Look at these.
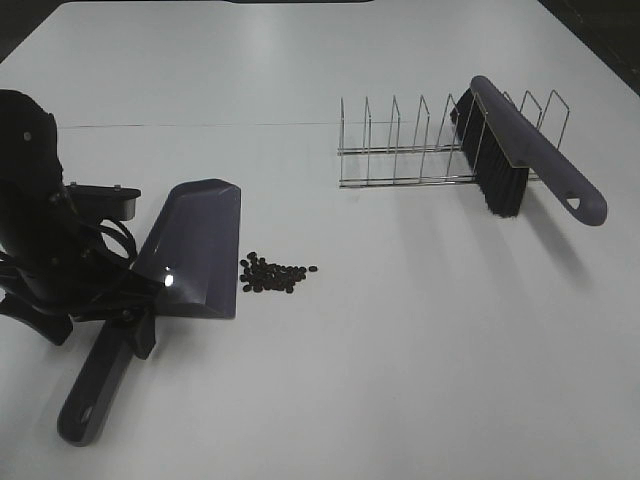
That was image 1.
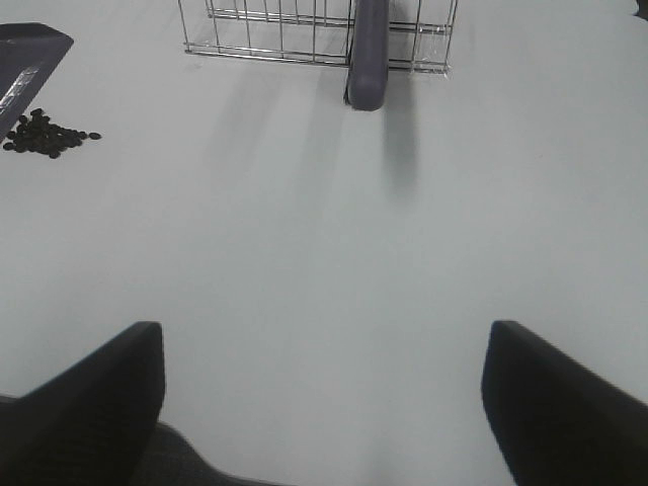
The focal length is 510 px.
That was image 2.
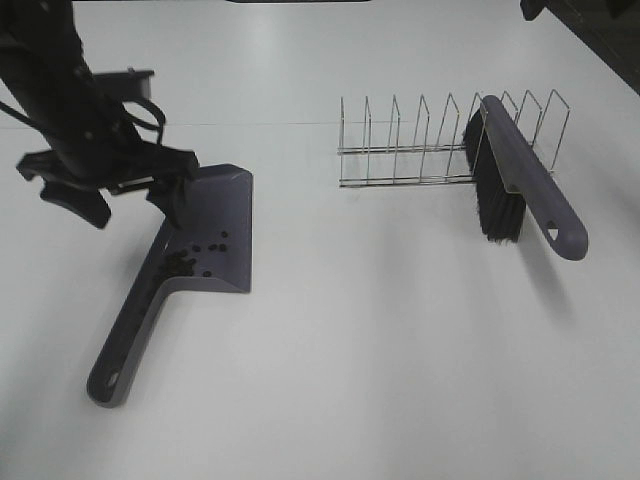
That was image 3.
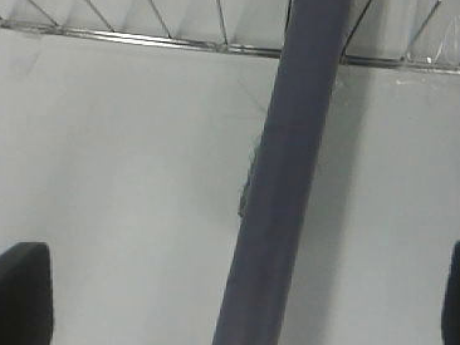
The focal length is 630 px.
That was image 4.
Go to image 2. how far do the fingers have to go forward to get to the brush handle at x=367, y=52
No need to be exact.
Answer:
29 centimetres
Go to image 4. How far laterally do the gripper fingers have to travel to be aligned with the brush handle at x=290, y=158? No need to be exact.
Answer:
right 2 centimetres
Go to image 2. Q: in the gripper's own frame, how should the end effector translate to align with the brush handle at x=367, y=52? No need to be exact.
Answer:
right 4 centimetres, up 6 centimetres
